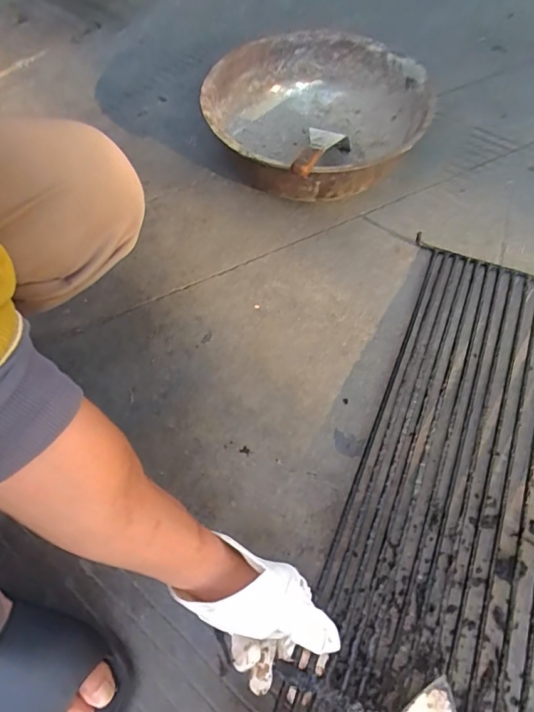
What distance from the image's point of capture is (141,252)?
0.708 m

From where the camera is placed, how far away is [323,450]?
531mm

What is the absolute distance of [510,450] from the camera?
51.6cm

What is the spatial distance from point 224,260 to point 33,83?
72.8 centimetres

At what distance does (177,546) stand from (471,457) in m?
0.354

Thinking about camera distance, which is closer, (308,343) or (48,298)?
(48,298)

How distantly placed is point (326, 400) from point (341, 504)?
0.132 metres

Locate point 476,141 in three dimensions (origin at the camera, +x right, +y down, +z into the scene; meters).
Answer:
(0.385, -0.395, 0.781)

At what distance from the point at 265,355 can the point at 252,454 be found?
0.465 feet

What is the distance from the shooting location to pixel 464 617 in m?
0.442

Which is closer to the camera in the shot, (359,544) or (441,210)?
(359,544)

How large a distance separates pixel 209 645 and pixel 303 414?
0.898 feet

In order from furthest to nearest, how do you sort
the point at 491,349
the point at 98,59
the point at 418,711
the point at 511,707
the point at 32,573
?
the point at 98,59 > the point at 491,349 > the point at 32,573 > the point at 511,707 > the point at 418,711

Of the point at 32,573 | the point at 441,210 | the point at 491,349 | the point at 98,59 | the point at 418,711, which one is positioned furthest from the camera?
the point at 98,59

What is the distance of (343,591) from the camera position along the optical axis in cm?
45.8

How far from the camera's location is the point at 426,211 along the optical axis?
0.728m

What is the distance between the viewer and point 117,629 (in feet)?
1.473

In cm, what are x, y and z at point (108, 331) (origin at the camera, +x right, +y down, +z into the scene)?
(-23.7, -3.6, 63.1)

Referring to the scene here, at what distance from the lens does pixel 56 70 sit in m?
0.987

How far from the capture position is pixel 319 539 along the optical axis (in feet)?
1.584

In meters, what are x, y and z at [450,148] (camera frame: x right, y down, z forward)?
(0.343, -0.387, 0.793)

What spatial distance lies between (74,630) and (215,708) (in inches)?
6.35
